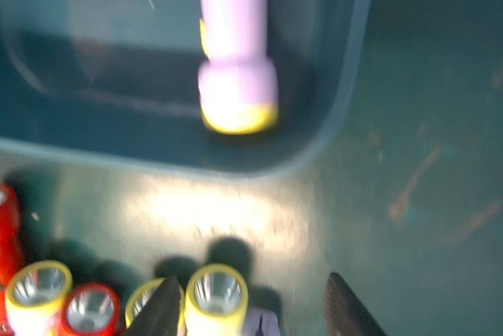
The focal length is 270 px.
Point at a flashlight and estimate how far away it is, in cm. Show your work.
Pixel: (215, 307)
Edges: (187, 330), (238, 332)
Span in pixels = √((238 − 187)² + (332 − 330)²) = 51 px
Real span ≈ 3.8 cm
Depth = focal length × real span / span in pixels = 270 × 3.8 / 51 = 20.1 cm
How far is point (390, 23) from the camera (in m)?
0.166
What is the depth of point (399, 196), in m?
0.191
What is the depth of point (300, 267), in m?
0.218
